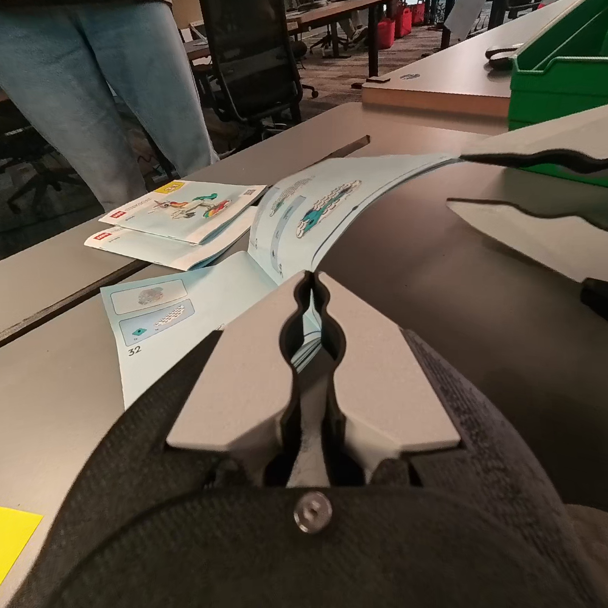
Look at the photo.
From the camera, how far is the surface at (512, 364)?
about 17.2 cm

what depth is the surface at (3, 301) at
about 31.6 cm

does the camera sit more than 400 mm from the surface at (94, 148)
yes

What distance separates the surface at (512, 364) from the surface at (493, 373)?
about 1.3 cm

